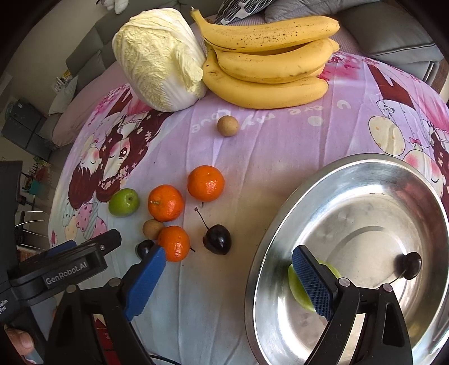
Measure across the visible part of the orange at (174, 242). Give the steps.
Real size ≈ 3.6 cm
Edge pixels: (165, 226), (184, 258)
Size in pixels = sqrt((184 - 165)^2 + (258 - 226)^2) = 37 px
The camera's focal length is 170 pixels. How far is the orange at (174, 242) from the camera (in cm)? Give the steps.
Depth = focal length * real size / size in pixels = 170 * 3.6 / 37 = 16.5 cm
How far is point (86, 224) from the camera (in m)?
0.243
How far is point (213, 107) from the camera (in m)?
0.213
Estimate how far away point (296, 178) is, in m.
0.155
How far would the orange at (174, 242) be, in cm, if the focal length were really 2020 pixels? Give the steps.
Depth = focal length * real size / size in pixels = 2020 * 3.6 / 37 = 196.5 cm
